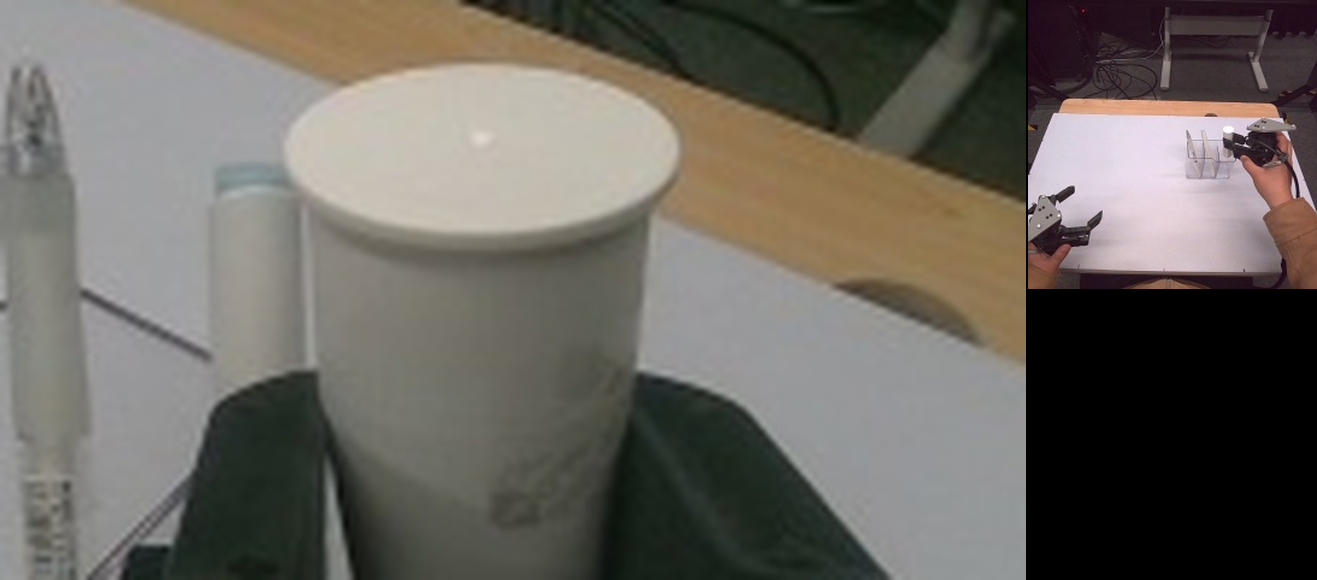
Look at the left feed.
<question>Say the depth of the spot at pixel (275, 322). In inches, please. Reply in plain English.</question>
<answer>The camera is separated from the spot at pixel (275, 322) by 6.3 in.</answer>
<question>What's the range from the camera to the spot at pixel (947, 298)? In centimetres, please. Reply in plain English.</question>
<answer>The spot at pixel (947, 298) appears at a camera distance of 38.6 cm.</answer>
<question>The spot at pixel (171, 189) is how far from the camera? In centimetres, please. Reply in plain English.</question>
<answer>The spot at pixel (171, 189) lies at roughly 37.0 cm from the camera.</answer>
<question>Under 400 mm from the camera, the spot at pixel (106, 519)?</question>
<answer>Yep</answer>
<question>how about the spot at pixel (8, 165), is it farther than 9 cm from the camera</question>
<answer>Yep</answer>
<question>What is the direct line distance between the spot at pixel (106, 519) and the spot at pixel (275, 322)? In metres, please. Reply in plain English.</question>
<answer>From the spot at pixel (106, 519) to the spot at pixel (275, 322) it is 0.057 m.</answer>
